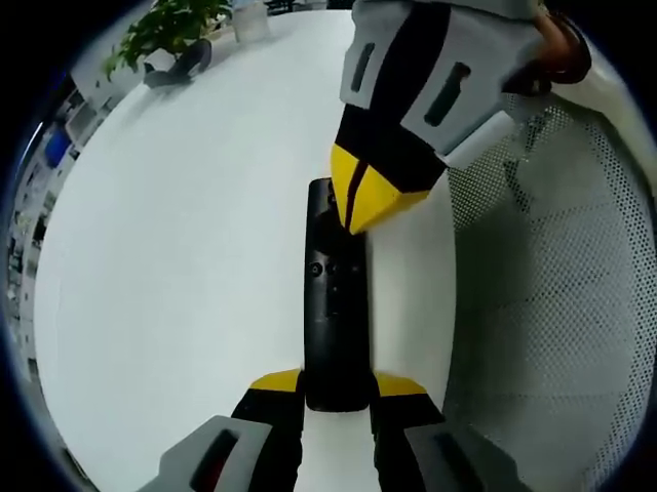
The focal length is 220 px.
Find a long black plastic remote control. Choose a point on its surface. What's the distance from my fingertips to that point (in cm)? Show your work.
Where the fingertips would meet: at (334, 346), depth ~ 12.4 cm
Long black plastic remote control: at (339, 379), depth ~ 11.5 cm
Ahead = object depth - fingertip depth = 11.5 - 12.4 = -0.9 cm
Right of the fingertips ~ 0.3 cm
Down from the fingertips ~ 1.8 cm
Total distance = sqrt(ahead**2 + right**2 + down**2) = sqrt((-0.9)**2 + 0.3**2 + 1.8**2) = 2.0 cm
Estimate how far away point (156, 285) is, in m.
0.138
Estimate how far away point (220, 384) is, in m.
0.121
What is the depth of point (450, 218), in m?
0.157
